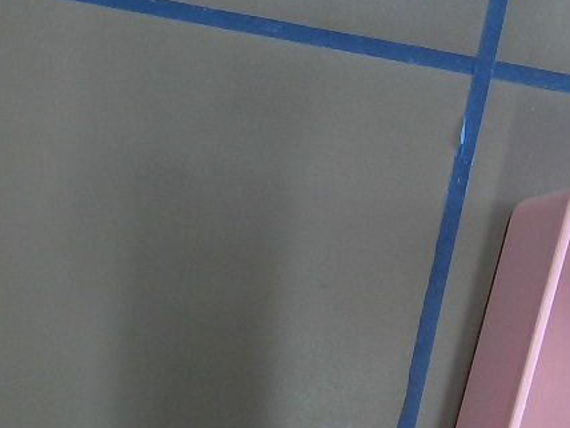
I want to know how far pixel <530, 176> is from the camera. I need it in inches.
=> 13.7 inches
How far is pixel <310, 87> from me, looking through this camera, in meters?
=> 0.355 meters
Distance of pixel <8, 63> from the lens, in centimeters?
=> 36.6 centimeters
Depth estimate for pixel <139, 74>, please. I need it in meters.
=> 0.361 meters
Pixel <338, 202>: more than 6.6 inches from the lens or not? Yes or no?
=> yes
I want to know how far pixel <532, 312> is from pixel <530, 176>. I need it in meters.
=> 0.112 meters
